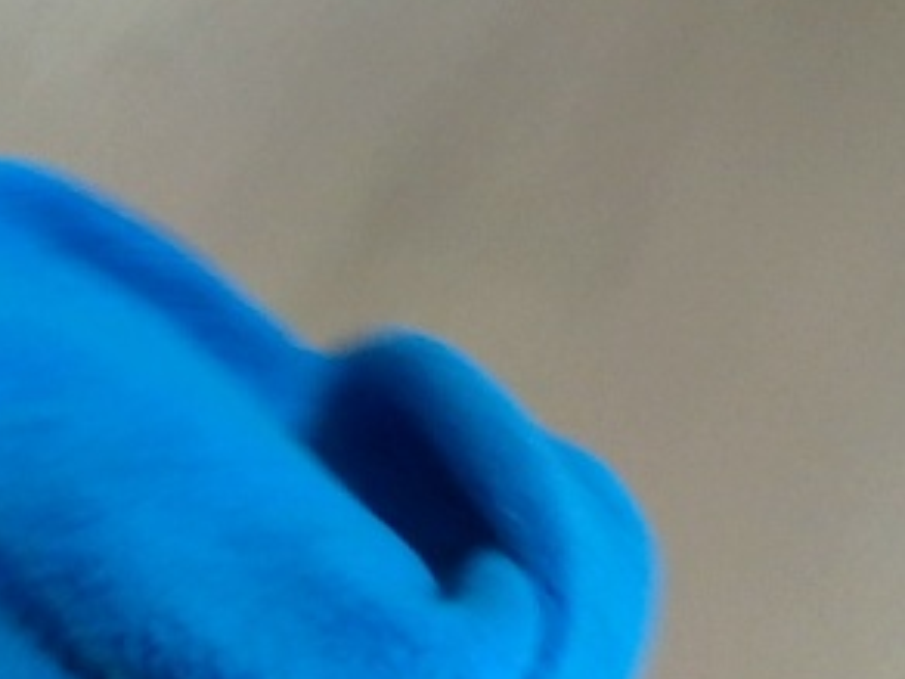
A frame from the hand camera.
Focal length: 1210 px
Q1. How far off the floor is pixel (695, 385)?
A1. ~0.0 cm.

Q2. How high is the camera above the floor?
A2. ~39.6 cm.

